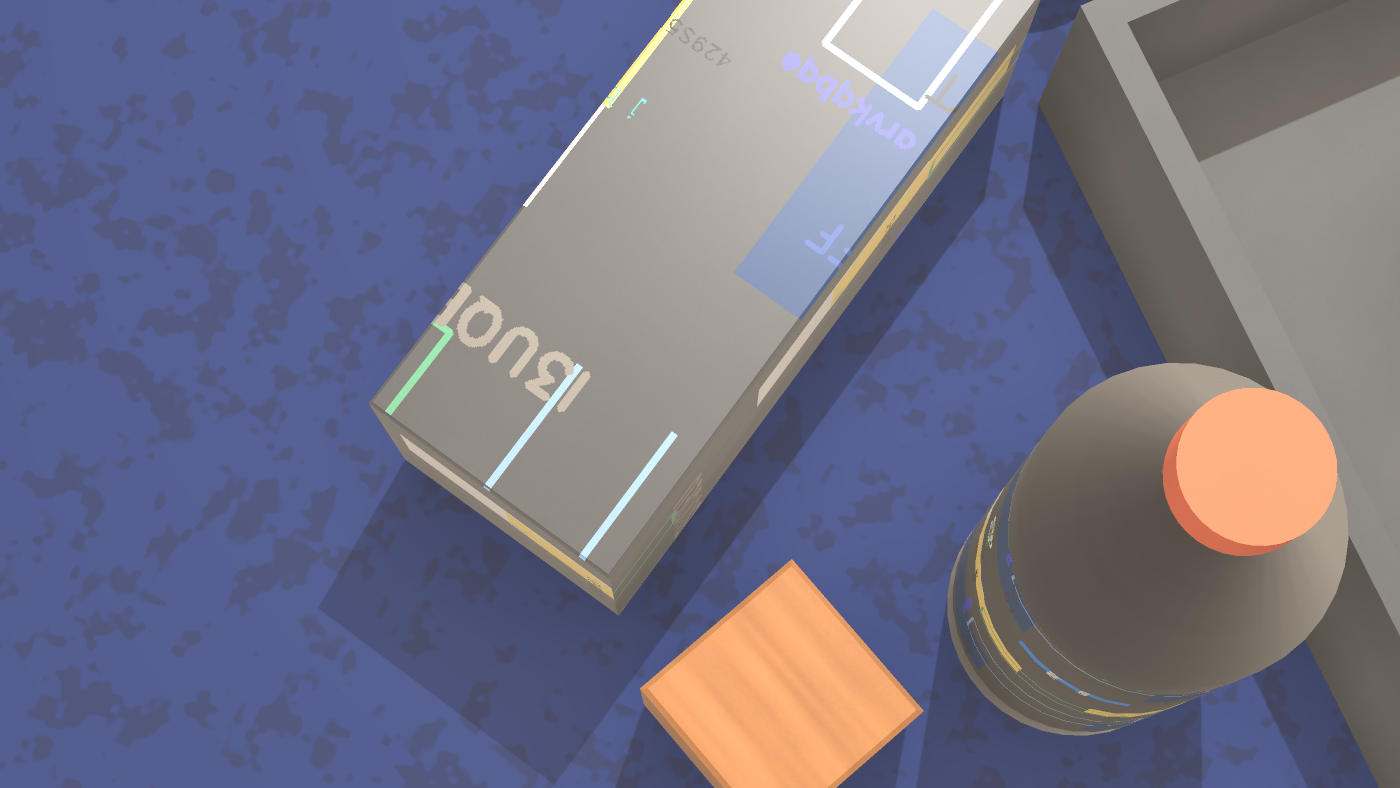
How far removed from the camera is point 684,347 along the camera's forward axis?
1.901 feet

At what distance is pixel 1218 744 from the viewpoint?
2.080ft

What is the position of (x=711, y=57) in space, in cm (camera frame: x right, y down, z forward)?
(0.3, -8.6, 59.6)

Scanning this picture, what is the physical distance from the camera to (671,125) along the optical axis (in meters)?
0.59

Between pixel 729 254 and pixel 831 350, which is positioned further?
pixel 831 350

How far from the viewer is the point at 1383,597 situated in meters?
0.57

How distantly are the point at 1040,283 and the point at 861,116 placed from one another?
9.7 cm

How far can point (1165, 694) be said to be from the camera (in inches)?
20.07

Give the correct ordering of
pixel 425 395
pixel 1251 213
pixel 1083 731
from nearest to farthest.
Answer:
1. pixel 425 395
2. pixel 1083 731
3. pixel 1251 213

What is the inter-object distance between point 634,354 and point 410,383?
56 millimetres

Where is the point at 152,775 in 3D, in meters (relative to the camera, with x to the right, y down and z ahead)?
(-0.149, 0.104, 0.631)

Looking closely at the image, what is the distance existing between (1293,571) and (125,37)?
38.1 cm

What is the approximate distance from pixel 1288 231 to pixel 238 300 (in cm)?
29.9

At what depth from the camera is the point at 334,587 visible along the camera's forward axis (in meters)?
0.64

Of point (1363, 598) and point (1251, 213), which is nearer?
point (1363, 598)

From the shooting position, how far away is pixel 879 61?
23.45 inches

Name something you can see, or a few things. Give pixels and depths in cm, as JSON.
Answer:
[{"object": "block", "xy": [779, 693], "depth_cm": 58.6}]

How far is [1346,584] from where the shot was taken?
588 mm
